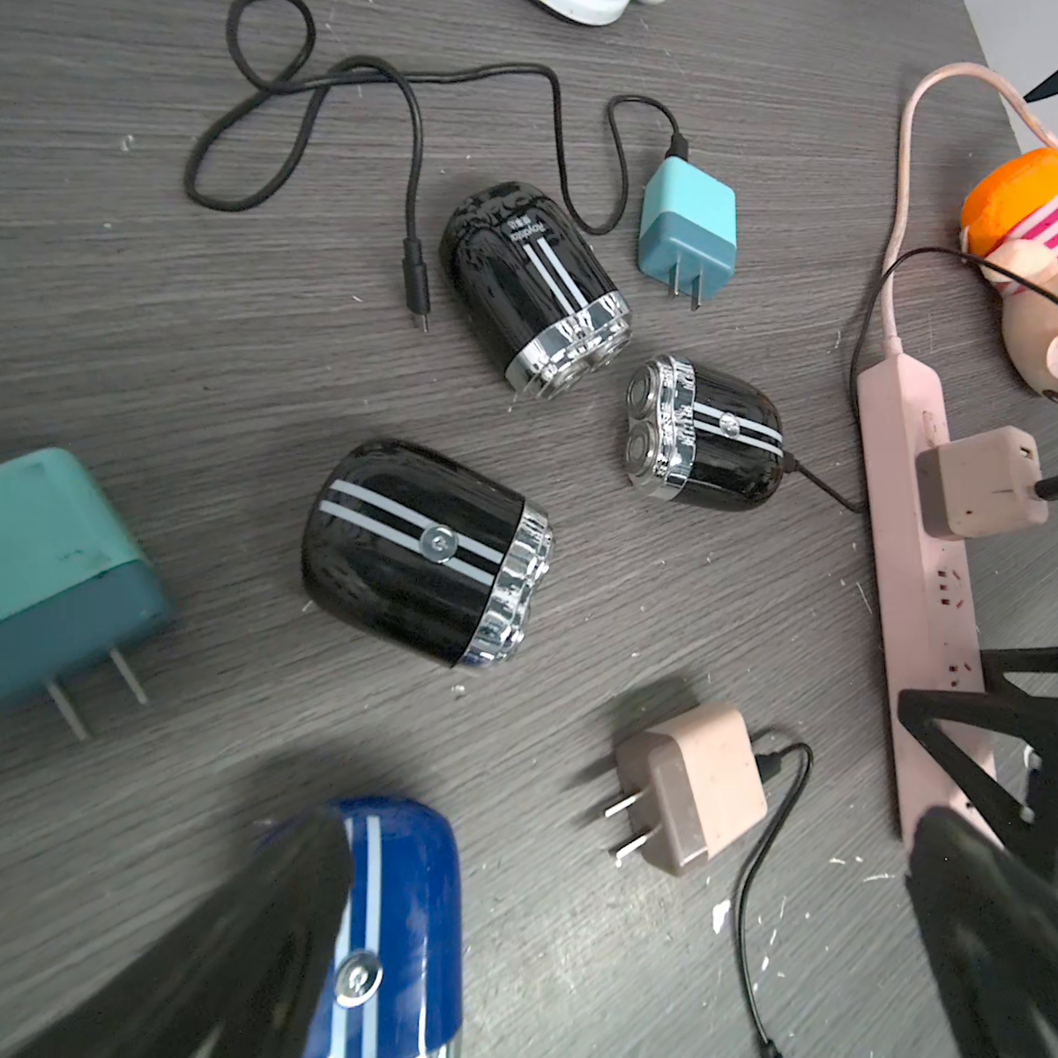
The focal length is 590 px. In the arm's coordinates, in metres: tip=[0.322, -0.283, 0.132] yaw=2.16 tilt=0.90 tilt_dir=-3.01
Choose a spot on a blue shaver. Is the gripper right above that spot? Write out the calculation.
Blue shaver: at (398, 914)
Spot straight below the gripper: (447, 777)
Error right in the image ≈ -0.018 m
Error up in the image ≈ -0.025 m
Image right, in the arm's axes = (cos(yaw), sin(yaw)) = (cos(2.16), sin(2.16)) = (-0.556, 0.831)
Image up, in the arm's axes = (-sin(yaw), cos(yaw)) = (-0.831, -0.556)
Move = error right × image right + error up × image up = -0.018 × (-0.556, 0.831) + (-0.025) × (-0.831, -0.556) = (0.031, -0.001) m
New position = tip + move = (0.322, -0.283) + (0.031, -0.001) = (0.353, -0.284) m
Length of the move = √(0.031² + (-0.001)²) = 0.031 m
Lined up (within 0.02 m)? 0.031 ≥ 0.02, so no
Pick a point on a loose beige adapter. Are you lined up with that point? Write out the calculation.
Loose beige adapter: at (691, 789)
Spot straight below the gripper: (447, 777)
Error right in the image ≈ 0.074 m
Error up in the image ≈ -0.004 m
Image right, in the arm's axes = (cos(yaw), sin(yaw)) = (cos(2.16), sin(2.16)) = (-0.556, 0.831)
Image up, in the arm's axes = (-sin(yaw), cos(yaw)) = (-0.831, -0.556)
Move = error right × image right + error up × image up = 0.074 × (-0.556, 0.831) + (-0.004) × (-0.831, -0.556) = (-0.038, 0.064) m
New position = tip + move = (0.322, -0.283) + (-0.038, 0.064) = (0.284, -0.219) m
Length of the move = √((-0.038)² + 0.064²) = 0.074 m
Lined up (within 0.02 m)? 0.074 ≥ 0.02, so no
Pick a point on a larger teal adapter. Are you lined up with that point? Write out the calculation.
Larger teal adapter: at (3, 567)
Spot straight below the gripper: (447, 777)
Error right in the image ≈ -0.108 m
Error up in the image ≈ 0.048 m
Image right, in the arm's axes = (cos(yaw), sin(yaw)) = (cos(2.16), sin(2.16)) = (-0.556, 0.831)
Image up, in the arm's axes = (-sin(yaw), cos(yaw)) = (-0.831, -0.556)
Move = error right × image right + error up × image up = -0.108 × (-0.556, 0.831) + 0.048 × (-0.831, -0.556) = (0.020, -0.116) m
New position = tip + move = (0.322, -0.283) + (0.020, -0.116) = (0.342, -0.399) m
Length of the move = √(0.020² + (-0.116)²) = 0.118 m
Lined up (within 0.02 m)? 0.118 ≥ 0.02, so no
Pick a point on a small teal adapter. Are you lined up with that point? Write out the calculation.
Small teal adapter: at (688, 229)
Spot straight below the gripper: (447, 777)
Error right in the image ≈ 0.079 m
Error up in the image ≈ 0.208 m
Image right, in the arm's axes = (cos(yaw), sin(yaw)) = (cos(2.16), sin(2.16)) = (-0.556, 0.831)
Image up, in the arm's axes = (-sin(yaw), cos(yaw)) = (-0.831, -0.556)
Move = error right × image right + error up × image up = 0.079 × (-0.556, 0.831) + 0.208 × (-0.831, -0.556) = (-0.217, -0.050) m
New position = tip + move = (0.322, -0.283) + (-0.217, -0.050) = (0.105, -0.333) m
Length of the move = √((-0.217)² + (-0.050)²) = 0.223 m
Lined up (within 0.02 m)? 0.223 ≥ 0.02, so no
